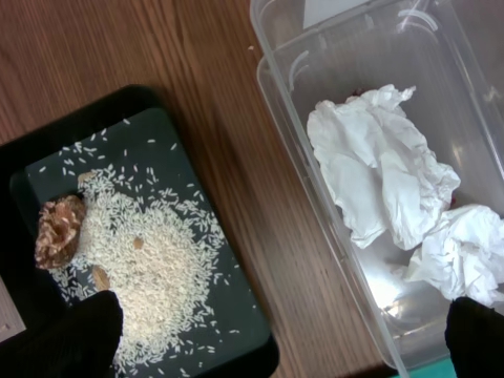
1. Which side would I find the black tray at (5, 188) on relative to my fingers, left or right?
To bring the tool in line with the black tray, nudge it left.
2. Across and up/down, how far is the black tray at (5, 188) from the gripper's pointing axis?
Aligning the claw with the black tray at (5, 188) in gripper coordinates takes 25.9 cm left and 6.4 cm down.
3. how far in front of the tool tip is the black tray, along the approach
The black tray lies ahead of the gripper tips, along the gripper axis, by 20.9 cm.
